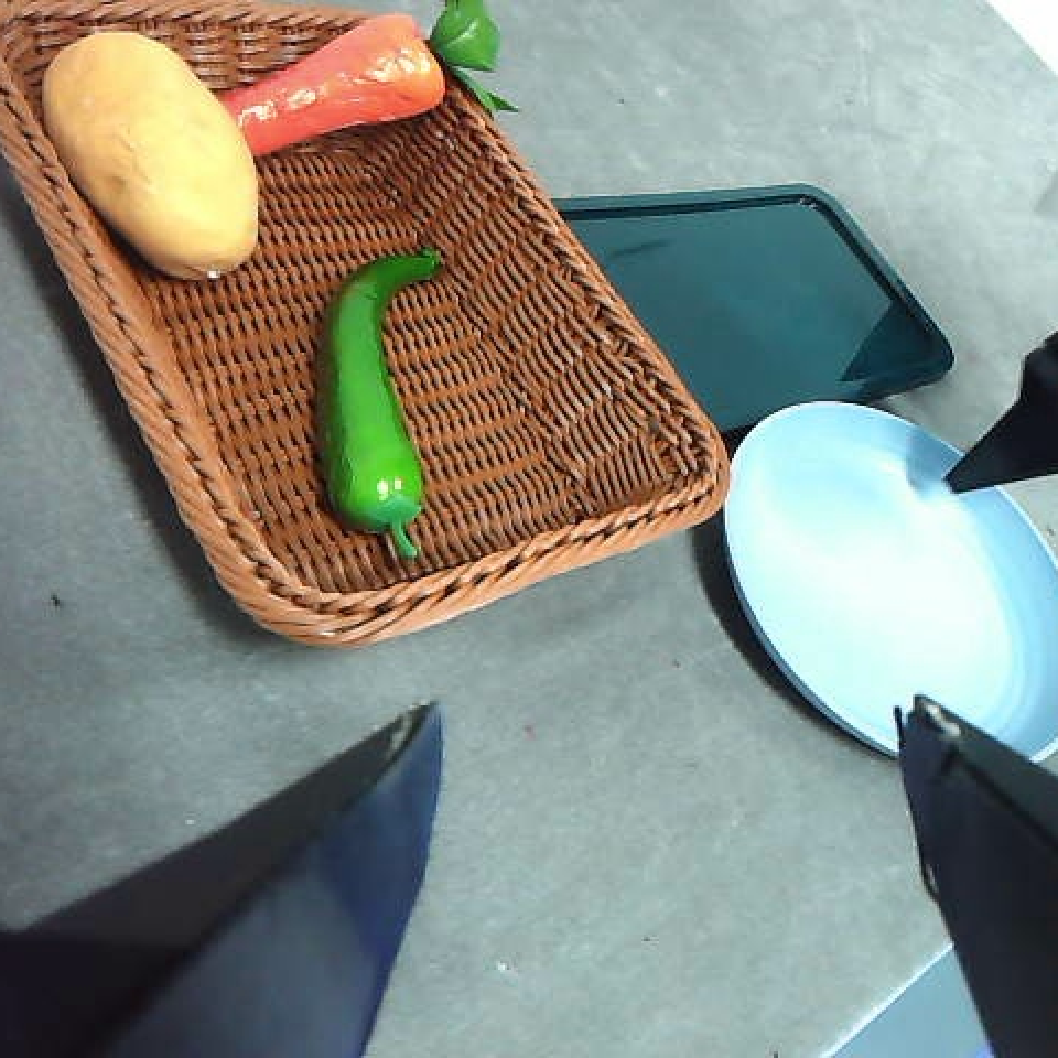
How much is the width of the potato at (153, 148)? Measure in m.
roughly 0.058 m

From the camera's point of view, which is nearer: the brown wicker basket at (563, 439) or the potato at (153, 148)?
It looks like the potato is nearer.

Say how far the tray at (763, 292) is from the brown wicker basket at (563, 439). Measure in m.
It comes to 0.207 m.

